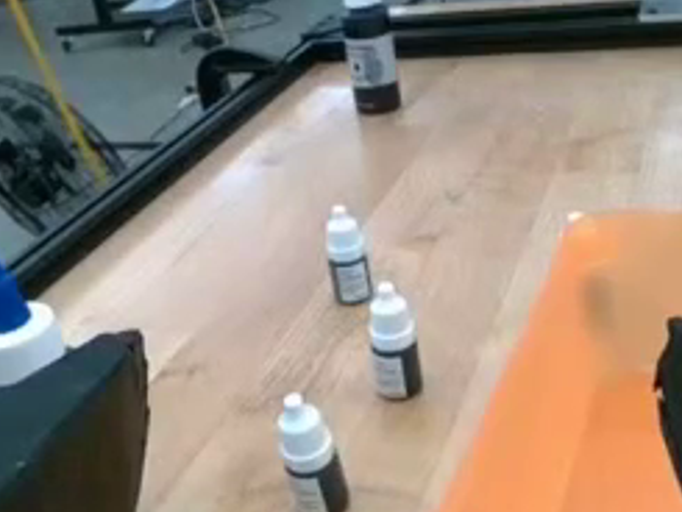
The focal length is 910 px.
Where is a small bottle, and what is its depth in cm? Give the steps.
Position in the image: (391, 310)
Opposite edges: (386, 281), (401, 400)
Size in the image = sqrt((401 - 386)^2 + (400 - 281)^2) = 120 px
Actual size ≈ 4.8 cm
Distance = focal length * actual size / size in the image = 910 * 4.8 / 120 = 36.4 cm
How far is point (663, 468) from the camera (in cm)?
30.5
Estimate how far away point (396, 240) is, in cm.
48.8
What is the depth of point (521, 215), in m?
0.489
